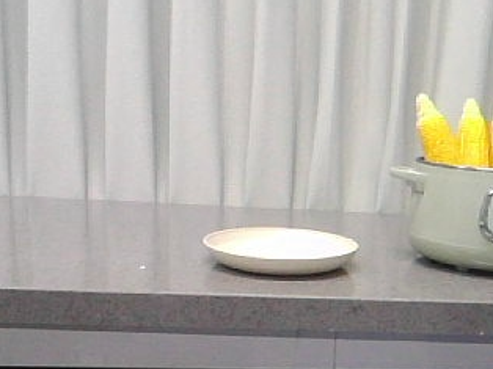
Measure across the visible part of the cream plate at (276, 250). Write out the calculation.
Physical size ~ 17.8 cm
Opposite edges: (209, 250), (355, 250)
Size in the image = 355 - 209 = 146 px
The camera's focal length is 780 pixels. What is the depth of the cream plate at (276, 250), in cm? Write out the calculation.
Distance = focal length * physical size / size in the image = 780 * 17.8 / 146 = 95.1 cm
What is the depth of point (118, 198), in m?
1.417
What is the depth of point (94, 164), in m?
1.405
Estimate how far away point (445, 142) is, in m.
1.059
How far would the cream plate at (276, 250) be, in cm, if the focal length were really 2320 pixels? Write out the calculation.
Distance = focal length * physical size / size in the image = 2320 * 17.8 / 146 = 282.8 cm
